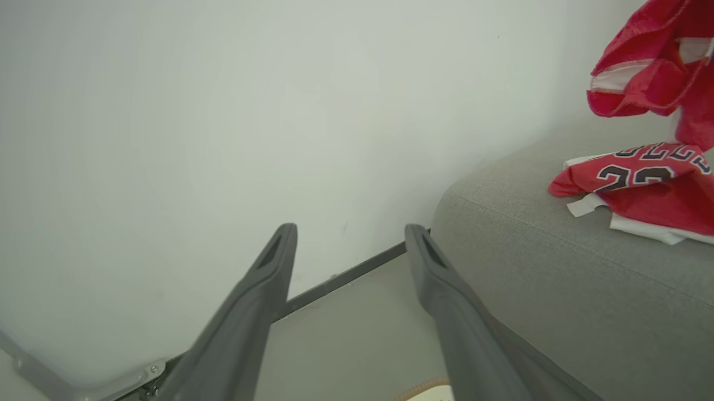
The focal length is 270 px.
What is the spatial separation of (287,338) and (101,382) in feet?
1.577

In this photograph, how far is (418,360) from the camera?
67.1cm

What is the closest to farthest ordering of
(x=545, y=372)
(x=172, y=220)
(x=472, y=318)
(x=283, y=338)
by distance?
(x=472, y=318), (x=545, y=372), (x=172, y=220), (x=283, y=338)

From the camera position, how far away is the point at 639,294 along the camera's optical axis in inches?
13.78

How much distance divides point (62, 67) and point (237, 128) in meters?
0.304

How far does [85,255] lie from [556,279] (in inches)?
36.26

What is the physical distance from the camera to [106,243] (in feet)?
1.844

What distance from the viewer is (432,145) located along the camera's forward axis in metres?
0.880

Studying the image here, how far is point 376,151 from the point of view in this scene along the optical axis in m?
0.791

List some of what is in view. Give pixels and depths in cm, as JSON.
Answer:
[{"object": "numbered jersey", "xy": [636, 186], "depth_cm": 38.4}]

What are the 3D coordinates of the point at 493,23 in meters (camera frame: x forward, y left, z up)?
(0.797, -0.408, 0.567)

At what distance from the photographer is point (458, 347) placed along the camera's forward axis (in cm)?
6.1

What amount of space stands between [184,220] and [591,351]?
2.725ft

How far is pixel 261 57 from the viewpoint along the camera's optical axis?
0.566m

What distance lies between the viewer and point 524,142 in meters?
1.094

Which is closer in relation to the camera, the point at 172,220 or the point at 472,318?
the point at 472,318

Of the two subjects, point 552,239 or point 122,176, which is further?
point 122,176

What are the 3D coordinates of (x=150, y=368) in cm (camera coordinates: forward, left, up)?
(67.8, 54.6, -41.8)
